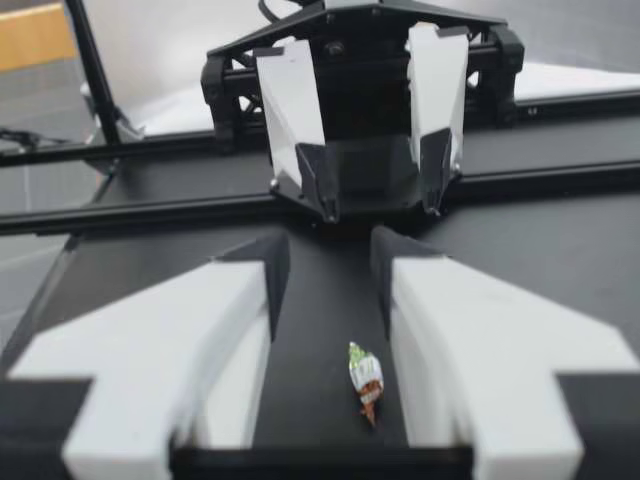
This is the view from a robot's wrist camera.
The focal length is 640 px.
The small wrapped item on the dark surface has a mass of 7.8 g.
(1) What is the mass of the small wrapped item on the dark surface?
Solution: 7.8 g
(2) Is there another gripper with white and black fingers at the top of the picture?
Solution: Yes
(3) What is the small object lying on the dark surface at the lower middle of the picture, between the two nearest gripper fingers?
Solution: A wrapped candy
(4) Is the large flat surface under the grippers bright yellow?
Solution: No
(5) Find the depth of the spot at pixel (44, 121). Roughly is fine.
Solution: Around 3129 millimetres.
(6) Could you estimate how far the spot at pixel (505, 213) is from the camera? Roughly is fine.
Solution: The camera is 637 millimetres from the spot at pixel (505, 213).
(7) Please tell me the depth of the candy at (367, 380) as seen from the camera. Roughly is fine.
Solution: The camera is 447 millimetres from the candy at (367, 380).
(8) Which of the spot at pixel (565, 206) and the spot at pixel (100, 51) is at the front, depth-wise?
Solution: Should be the spot at pixel (565, 206).
